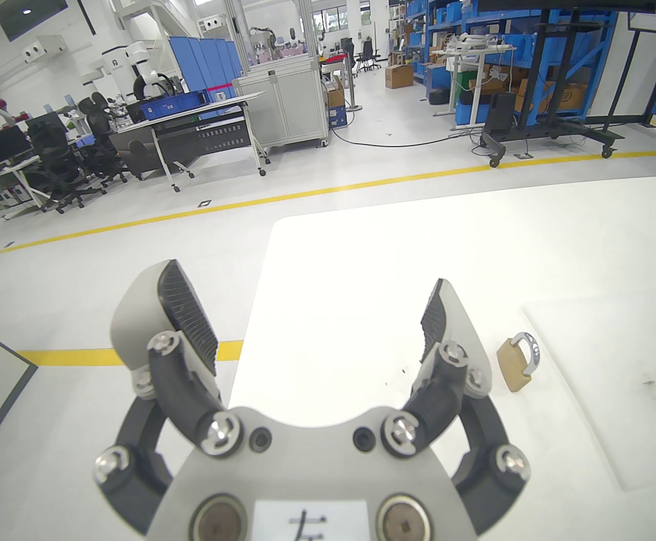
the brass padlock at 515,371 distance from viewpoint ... 23.6 cm
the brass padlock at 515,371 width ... 4.1 cm
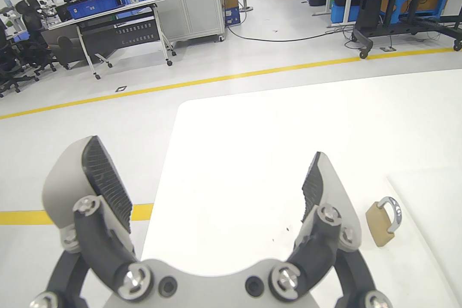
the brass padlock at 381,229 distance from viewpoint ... 23.6 cm
